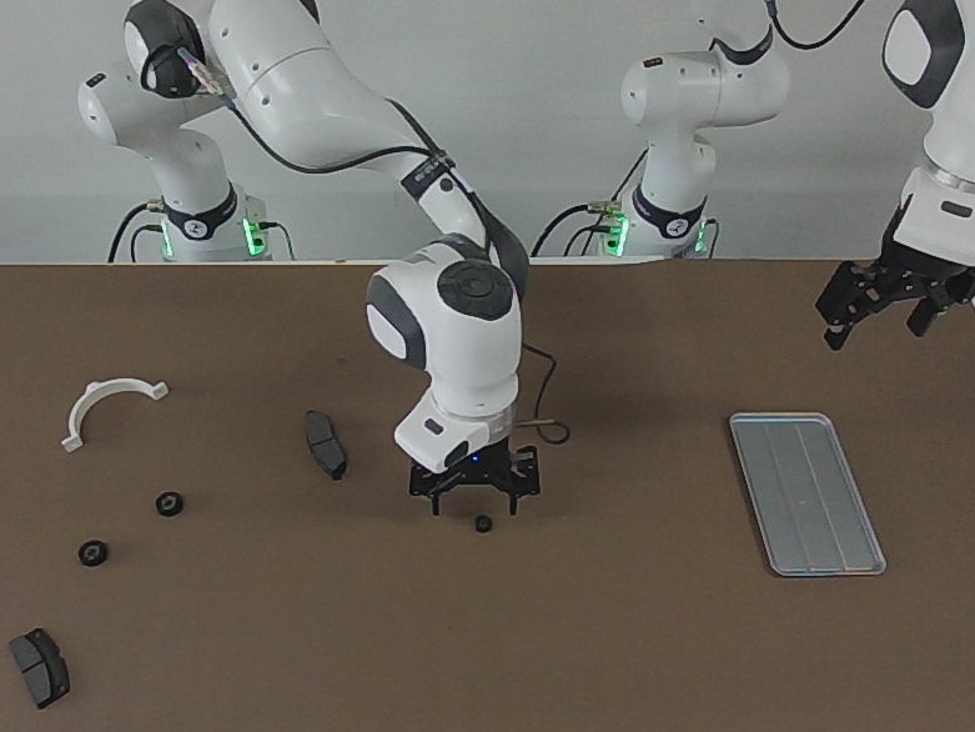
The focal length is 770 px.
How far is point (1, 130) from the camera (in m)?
1.711
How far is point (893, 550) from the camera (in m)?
0.959
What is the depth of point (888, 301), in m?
0.705
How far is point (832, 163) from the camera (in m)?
1.870
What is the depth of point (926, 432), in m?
1.072
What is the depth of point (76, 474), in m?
1.004
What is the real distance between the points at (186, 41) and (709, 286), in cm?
83.3
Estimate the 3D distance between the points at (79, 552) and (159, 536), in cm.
9.4
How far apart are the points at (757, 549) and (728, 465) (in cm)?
12.1
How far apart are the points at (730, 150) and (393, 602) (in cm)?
147.5
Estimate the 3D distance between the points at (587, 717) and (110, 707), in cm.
52.0
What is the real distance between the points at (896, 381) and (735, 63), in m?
0.517
